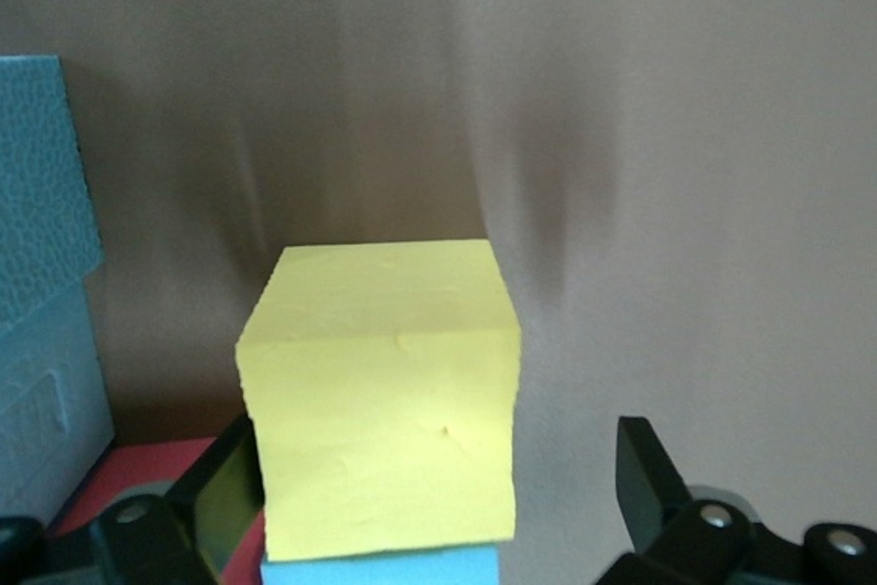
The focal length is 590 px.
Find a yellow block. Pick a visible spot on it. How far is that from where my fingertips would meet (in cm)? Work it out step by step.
Where the fingertips would meet: at (443, 449), depth: about 16.4 cm
Yellow block: at (382, 397), depth: about 12.7 cm
Ahead = object depth - fingertip depth = 12.7 - 16.4 = -3.7 cm
Right of the fingertips: about -1.1 cm
Down from the fingertips: about -2.6 cm
Straight-line distance = sqrt(ahead^2 + right^2 + down^2) = sqrt((-3.7)^2 + (-1.1)^2 + (-2.6)^2) = 4.7 cm
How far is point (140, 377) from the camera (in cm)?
18.7
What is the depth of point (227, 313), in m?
0.183
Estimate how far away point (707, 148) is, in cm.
18.2
